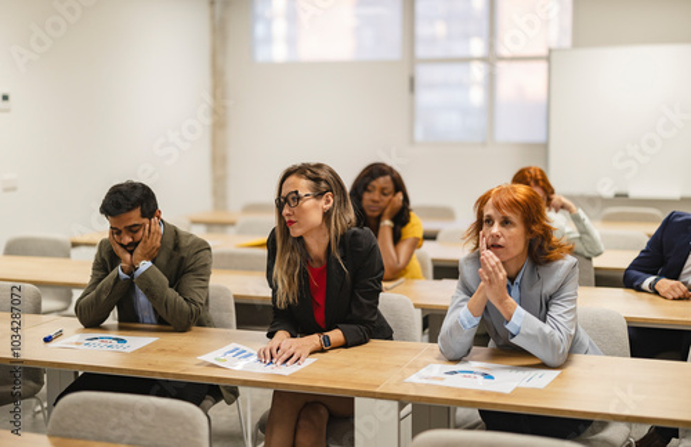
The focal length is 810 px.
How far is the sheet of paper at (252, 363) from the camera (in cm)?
265.5
